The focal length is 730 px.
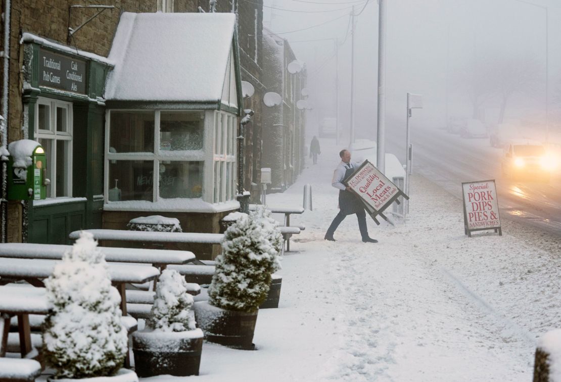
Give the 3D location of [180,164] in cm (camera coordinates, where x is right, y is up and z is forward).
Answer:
(-158, 41, 1153)

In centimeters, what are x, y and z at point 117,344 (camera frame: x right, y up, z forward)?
(-95, -89, 422)

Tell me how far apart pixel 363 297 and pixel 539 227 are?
9956mm

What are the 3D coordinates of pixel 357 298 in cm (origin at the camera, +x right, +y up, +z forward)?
(100, -139, 942)

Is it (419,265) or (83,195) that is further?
(419,265)

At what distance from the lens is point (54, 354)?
4.06 metres

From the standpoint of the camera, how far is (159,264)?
733cm

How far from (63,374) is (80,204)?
6.77m

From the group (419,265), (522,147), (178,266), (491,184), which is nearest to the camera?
(178,266)

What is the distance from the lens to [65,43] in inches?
392

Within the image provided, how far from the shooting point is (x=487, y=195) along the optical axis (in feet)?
50.6

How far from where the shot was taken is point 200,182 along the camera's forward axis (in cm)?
1147

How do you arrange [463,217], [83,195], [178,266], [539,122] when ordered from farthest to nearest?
[539,122]
[463,217]
[83,195]
[178,266]

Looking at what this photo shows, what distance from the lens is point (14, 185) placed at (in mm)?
8383

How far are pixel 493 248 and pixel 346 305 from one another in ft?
18.9

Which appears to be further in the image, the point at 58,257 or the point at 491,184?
the point at 491,184

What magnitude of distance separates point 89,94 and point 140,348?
6034 millimetres

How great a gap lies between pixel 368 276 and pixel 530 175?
77.6 feet

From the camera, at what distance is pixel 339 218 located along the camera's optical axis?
15391 mm

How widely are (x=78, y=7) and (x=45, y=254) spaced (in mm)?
4301

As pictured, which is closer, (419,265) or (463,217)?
(419,265)

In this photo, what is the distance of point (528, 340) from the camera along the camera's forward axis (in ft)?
25.1

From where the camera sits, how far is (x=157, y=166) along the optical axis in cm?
1142
